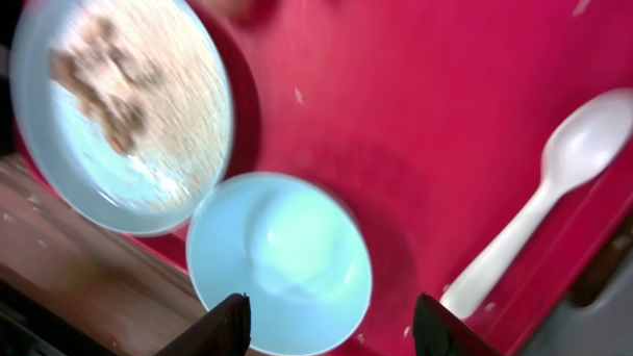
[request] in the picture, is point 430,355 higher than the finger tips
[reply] no
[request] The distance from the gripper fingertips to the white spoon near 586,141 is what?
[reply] 17.0 cm
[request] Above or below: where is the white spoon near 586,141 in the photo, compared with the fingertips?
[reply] above
